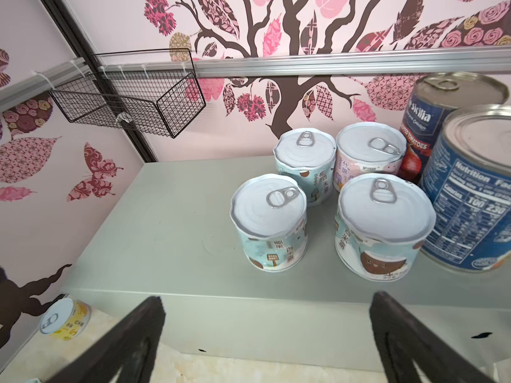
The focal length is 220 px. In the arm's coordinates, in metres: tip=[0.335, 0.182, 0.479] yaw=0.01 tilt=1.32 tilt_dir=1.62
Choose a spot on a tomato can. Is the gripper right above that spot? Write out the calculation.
Tomato can: at (433, 109)
Going straight down, the gripper lands at: (284, 365)
Error right in the picture: about 0.161 m
Error up in the picture: about 0.157 m
Picture right, in the arm's axes = (cos(yaw), sin(yaw)) = (cos(0.01), sin(0.01)) = (1.000, 0.010)
Picture up, in the arm's axes = (-sin(yaw), cos(yaw)) = (-0.010, 1.000)
Move = error right * picture right + error up * picture up = 0.161 * (1.000, 0.010) + 0.157 * (-0.010, 1.000) = (0.159, 0.159) m
Goal = tip + move = (0.335, 0.182) + (0.159, 0.159) = (0.494, 0.341) m
Length of the move = sqrt(0.159^2 + 0.159^2) = 0.225 m
Lined up (within 0.02 m)? 0.225 >= 0.02, so no
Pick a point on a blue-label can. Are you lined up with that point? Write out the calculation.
Blue-label can: at (486, 186)
Going straight down, the gripper lands at: (284, 365)
Error right in the picture: about 0.147 m
Error up in the picture: about 0.068 m
Picture right, in the arm's axes = (cos(yaw), sin(yaw)) = (cos(0.01), sin(0.01)) = (1.000, 0.010)
Picture up, in the arm's axes = (-sin(yaw), cos(yaw)) = (-0.010, 1.000)
Move = error right * picture right + error up * picture up = 0.147 * (1.000, 0.010) + 0.068 * (-0.010, 1.000) = (0.146, 0.069) m
Goal = tip + move = (0.335, 0.182) + (0.146, 0.069) = (0.481, 0.251) m
Length of the move = sqrt(0.146^2 + 0.069^2) = 0.161 m
Lined up (within 0.02 m)? 0.161 >= 0.02, so no
